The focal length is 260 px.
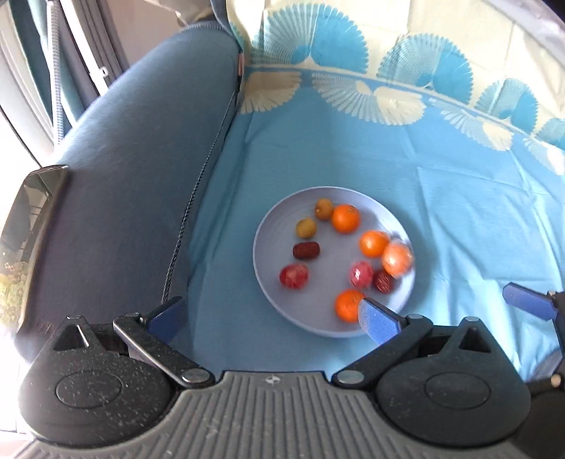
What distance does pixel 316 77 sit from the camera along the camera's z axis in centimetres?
50.5

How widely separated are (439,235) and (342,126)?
0.262m

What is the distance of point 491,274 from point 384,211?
201 mm

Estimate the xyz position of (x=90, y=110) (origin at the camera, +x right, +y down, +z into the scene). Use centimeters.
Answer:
(-24.3, -16.5, 25.2)

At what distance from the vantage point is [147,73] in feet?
0.972

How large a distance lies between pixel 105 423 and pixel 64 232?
0.643 ft

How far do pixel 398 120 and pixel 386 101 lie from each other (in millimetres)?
68

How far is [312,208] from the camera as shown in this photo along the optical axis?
1.116ft

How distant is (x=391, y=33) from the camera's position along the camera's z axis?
40.1 centimetres

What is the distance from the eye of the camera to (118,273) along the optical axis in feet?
0.639

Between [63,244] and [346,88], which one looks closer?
[63,244]

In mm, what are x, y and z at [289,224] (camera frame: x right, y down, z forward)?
(18, -14, 328)

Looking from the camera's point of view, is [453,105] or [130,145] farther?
[453,105]

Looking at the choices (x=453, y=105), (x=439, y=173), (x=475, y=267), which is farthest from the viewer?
(x=453, y=105)

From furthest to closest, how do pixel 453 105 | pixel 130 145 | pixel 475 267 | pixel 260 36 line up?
pixel 453 105
pixel 260 36
pixel 475 267
pixel 130 145

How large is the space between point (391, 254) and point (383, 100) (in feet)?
1.318

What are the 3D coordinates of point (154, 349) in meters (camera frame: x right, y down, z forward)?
(-0.038, 0.035, 0.070)

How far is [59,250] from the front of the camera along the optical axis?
15.9 centimetres

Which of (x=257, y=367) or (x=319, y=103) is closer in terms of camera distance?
(x=257, y=367)

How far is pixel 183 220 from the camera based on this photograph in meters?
0.302

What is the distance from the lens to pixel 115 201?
0.682ft

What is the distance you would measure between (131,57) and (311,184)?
821 mm

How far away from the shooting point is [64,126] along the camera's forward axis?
0.482 meters
